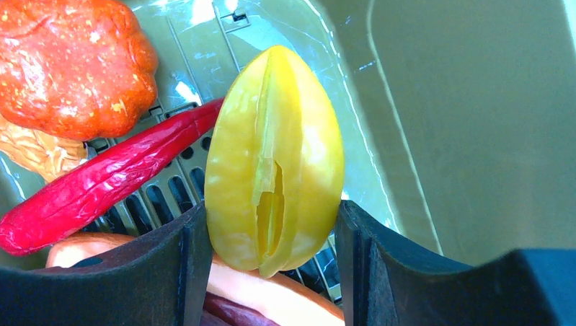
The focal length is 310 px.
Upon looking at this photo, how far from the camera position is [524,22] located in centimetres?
11.3

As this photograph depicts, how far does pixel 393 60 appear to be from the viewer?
18.9cm

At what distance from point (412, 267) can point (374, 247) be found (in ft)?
0.070

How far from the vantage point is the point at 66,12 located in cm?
14.9

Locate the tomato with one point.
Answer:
[71,61]

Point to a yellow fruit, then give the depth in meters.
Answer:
(275, 151), 0.114 meters

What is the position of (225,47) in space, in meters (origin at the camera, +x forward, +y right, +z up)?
(0.224, -0.044, 0.081)

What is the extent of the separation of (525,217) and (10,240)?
0.266m

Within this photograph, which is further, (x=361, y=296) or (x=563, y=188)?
(x=563, y=188)

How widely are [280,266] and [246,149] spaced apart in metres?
0.053

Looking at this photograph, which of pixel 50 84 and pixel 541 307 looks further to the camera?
pixel 50 84

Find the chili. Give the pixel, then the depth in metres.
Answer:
(103, 181), 0.169 metres

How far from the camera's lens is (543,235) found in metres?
0.141

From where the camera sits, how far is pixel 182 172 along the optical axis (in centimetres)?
22.4

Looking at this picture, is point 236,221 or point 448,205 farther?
point 448,205

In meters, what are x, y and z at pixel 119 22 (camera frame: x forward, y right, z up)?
(0.162, -0.087, 0.072)

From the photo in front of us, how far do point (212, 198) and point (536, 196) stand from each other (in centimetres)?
14.2

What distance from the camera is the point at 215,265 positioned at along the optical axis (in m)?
0.196

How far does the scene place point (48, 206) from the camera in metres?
0.167

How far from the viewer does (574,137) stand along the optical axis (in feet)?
0.371
